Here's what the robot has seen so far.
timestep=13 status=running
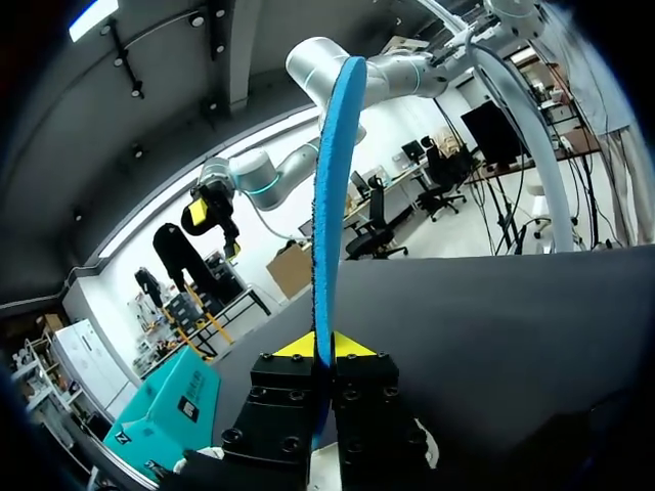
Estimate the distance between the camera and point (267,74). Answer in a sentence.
In this image, the depth of point (267,74) is roughly 2.53 m.
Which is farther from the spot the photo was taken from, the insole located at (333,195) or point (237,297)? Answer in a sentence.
Of the insole located at (333,195) and point (237,297), the camera is farther from point (237,297).
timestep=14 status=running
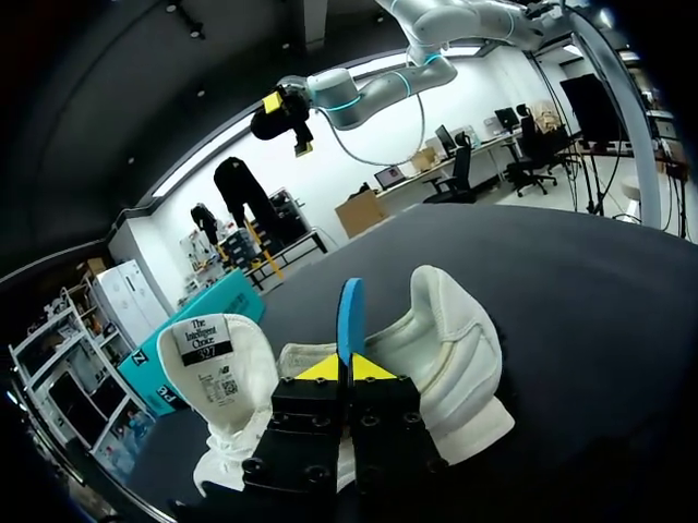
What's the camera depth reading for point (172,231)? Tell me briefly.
Measured from the camera, point (172,231) is 2.95 m away.
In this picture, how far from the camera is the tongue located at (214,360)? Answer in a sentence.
The distance from the camera to the tongue located at (214,360) is 0.12 m.
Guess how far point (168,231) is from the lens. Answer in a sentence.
Seen from the camera, point (168,231) lies at a depth of 2.93 m.
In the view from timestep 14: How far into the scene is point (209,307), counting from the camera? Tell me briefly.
Point (209,307) is at a depth of 0.42 m.
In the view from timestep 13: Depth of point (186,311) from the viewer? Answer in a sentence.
Relative to the camera, point (186,311) sits at a depth of 2.33 m.
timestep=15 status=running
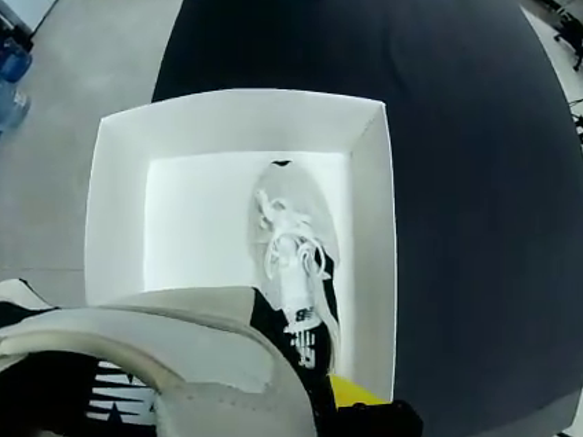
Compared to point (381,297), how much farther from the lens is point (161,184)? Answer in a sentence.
Taking point (381,297) as the reference, point (161,184) is farther away by 0.11 m.
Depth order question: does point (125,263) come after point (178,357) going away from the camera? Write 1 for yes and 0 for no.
1
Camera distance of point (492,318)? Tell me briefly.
The photo places point (492,318) at a depth of 0.38 m.
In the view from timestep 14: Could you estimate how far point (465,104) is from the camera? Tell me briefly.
The distance between the lens and point (465,104) is 2.84 m.
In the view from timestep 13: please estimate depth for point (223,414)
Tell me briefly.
Point (223,414) has a depth from the camera of 0.37 m.
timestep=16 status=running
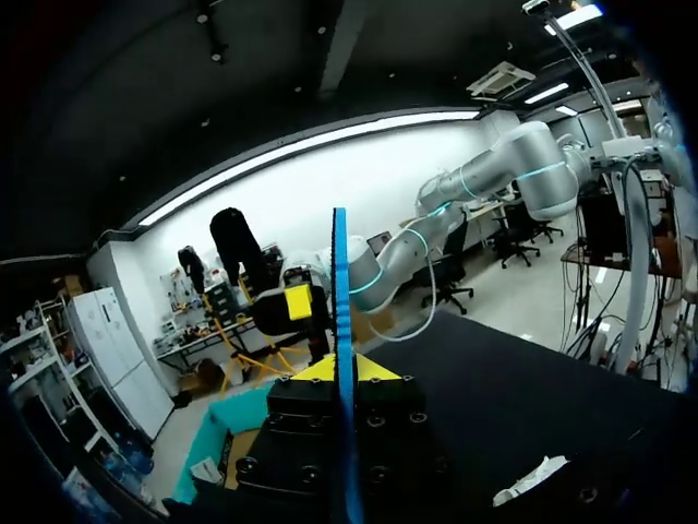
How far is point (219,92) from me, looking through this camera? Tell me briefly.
The photo places point (219,92) at a depth of 1.79 m.
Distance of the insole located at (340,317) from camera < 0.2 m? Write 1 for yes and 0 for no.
1
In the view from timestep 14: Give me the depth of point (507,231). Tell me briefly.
Measured from the camera, point (507,231) is 0.33 m away.
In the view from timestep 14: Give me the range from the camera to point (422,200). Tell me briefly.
The camera depth at point (422,200) is 3.10 m.
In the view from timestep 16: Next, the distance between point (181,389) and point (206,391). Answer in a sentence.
Measured point to point, point (181,389) and point (206,391) are 0.43 m apart.
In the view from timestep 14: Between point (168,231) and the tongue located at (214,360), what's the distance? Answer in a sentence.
The segment joining point (168,231) and the tongue located at (214,360) has a length of 4.07 m.
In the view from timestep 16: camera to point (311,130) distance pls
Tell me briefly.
The photo places point (311,130) at a depth of 2.63 m.
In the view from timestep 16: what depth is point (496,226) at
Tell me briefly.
Measured from the camera, point (496,226) is 3.79 m away.
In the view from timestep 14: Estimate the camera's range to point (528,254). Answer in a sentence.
The distance from the camera to point (528,254) comes out to 0.25 m.
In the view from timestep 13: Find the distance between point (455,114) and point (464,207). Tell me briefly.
Point (455,114) and point (464,207) are 3.65 m apart.
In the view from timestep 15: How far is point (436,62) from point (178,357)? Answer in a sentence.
The actual distance between point (436,62) and point (178,357) is close to 0.61 m.
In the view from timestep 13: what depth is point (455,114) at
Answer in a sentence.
Seen from the camera, point (455,114) lies at a depth of 4.06 m.
